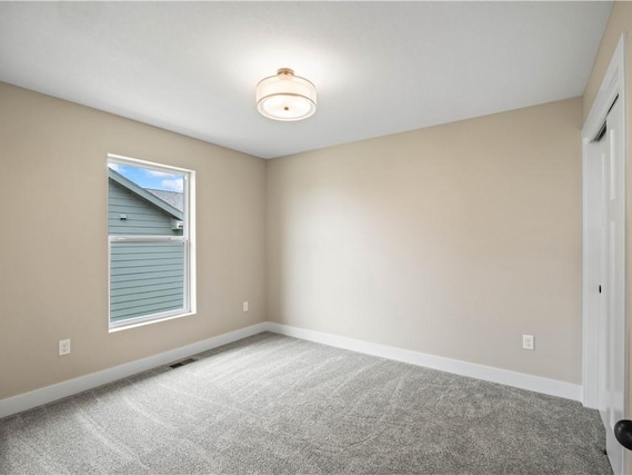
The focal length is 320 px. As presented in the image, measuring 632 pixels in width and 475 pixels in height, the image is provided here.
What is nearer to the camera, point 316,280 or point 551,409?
point 551,409

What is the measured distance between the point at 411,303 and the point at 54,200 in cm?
344

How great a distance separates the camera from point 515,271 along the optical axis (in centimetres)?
288

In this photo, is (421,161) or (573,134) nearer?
(573,134)

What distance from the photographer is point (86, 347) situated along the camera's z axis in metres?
2.94

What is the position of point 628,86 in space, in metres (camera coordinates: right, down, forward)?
(1.35, -0.65, 1.34)

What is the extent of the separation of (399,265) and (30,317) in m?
3.33

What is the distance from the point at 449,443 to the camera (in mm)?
2105

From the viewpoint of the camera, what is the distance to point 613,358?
1.63 m

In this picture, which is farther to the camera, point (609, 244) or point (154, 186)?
point (154, 186)

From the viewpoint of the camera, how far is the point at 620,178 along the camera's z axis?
1474 millimetres

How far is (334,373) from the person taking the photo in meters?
3.23

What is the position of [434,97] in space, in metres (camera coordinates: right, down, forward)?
(1.01, -1.18, 2.68)

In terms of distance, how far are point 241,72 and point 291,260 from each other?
2.67m

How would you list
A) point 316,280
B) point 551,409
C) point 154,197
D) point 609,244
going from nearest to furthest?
point 609,244, point 551,409, point 154,197, point 316,280

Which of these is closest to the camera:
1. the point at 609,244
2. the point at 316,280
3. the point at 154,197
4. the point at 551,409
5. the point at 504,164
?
the point at 609,244

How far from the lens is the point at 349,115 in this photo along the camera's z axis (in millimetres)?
3087

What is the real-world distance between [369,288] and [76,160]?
3.14 meters

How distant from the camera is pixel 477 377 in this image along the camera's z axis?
305 centimetres

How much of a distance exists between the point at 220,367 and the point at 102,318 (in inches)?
47.0

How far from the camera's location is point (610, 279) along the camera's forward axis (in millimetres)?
1866

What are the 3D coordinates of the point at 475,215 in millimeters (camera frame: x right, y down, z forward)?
(1562, -217, 3084)

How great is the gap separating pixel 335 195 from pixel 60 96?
2797 mm
